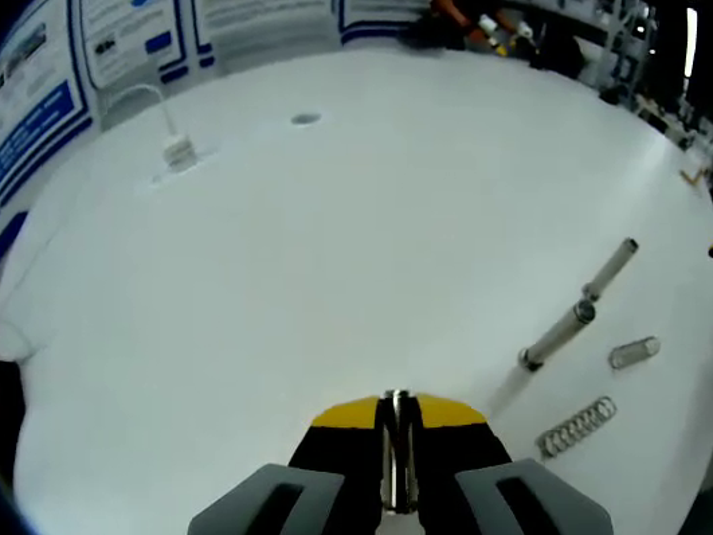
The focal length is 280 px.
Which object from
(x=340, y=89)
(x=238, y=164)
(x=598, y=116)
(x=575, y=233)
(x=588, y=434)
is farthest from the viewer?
(x=598, y=116)

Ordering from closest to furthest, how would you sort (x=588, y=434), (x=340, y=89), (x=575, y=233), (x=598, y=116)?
(x=588, y=434), (x=575, y=233), (x=340, y=89), (x=598, y=116)

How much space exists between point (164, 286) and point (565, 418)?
27.9 cm

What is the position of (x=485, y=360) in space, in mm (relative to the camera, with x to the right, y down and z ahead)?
(70, 52, 140)

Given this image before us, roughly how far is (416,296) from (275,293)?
88 mm

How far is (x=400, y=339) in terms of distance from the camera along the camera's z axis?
0.500 feet

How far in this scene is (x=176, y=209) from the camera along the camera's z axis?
0.238 meters

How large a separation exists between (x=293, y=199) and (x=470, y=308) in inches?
6.43

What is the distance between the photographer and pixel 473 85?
492 mm

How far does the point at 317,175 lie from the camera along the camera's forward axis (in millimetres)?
254

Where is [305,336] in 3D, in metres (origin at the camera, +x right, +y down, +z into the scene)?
(-0.029, 0.039, 0.156)

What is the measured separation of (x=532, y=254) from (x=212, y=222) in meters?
0.260

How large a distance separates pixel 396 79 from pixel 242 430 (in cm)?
59.9

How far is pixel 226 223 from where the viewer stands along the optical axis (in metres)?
0.218

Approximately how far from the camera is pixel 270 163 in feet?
0.900

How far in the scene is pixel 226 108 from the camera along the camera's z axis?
42.4 centimetres

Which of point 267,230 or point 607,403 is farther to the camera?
point 267,230

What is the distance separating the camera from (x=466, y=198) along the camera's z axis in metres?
0.229

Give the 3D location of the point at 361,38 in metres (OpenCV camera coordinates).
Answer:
(-0.019, -1.767, 1.687)

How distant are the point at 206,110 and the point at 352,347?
527 mm

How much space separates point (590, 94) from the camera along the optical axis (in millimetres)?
739

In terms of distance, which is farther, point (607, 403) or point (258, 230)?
point (258, 230)
